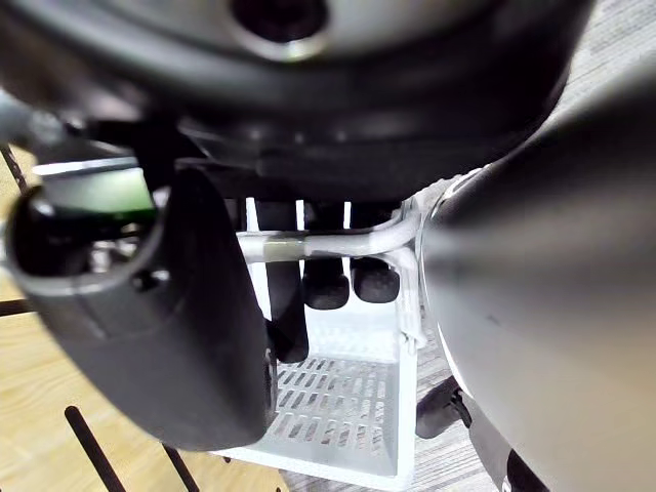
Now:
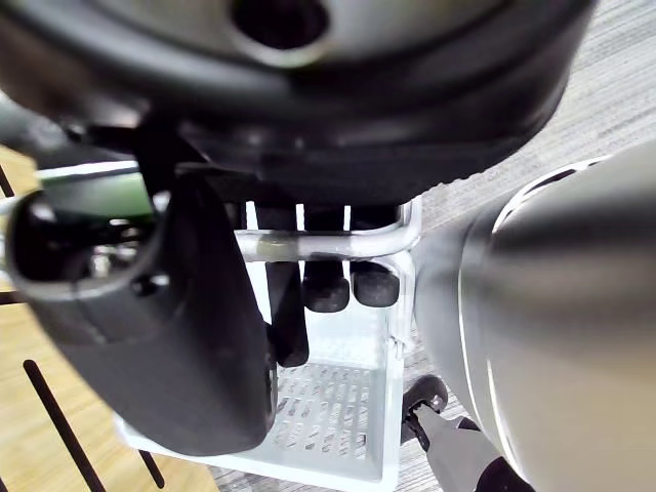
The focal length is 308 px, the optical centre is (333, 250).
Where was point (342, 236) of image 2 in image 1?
moved
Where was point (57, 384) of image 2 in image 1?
hidden
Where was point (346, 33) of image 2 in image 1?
moved
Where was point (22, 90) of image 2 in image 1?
on the gripper
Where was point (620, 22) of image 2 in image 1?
out of view
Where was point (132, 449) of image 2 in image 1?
hidden
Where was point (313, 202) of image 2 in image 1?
on the gripper
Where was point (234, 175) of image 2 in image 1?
on the gripper
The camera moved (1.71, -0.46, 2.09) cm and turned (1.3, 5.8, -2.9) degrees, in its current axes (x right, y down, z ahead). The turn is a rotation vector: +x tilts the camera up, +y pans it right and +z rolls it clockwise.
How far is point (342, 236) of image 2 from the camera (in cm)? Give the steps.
Match in image 1: it moved, so can't triangulate
Depth by eye ≈ 10.1 cm
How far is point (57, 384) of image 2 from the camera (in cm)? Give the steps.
Match in image 1: hidden, so can't triangulate
Depth by eye ≈ 37.6 cm
